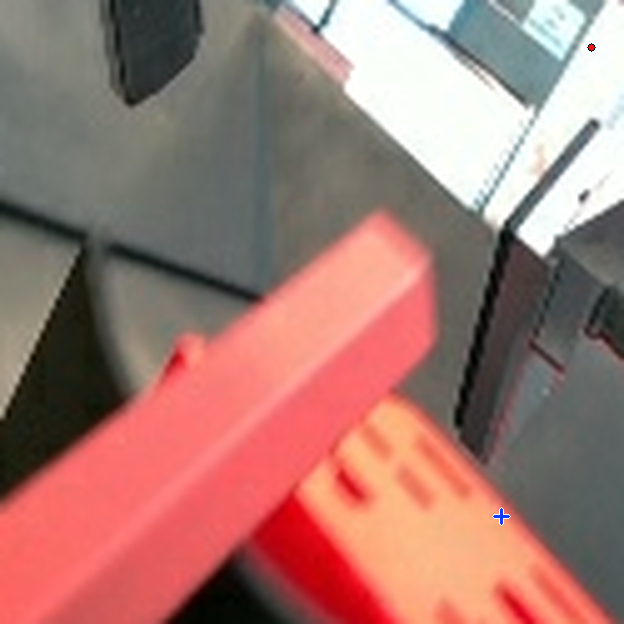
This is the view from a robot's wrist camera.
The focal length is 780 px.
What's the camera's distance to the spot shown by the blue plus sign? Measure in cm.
About 41.8 cm.
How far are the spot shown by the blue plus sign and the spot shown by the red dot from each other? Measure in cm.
About 385.6 cm.
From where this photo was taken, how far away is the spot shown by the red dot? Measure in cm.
About 391.1 cm.
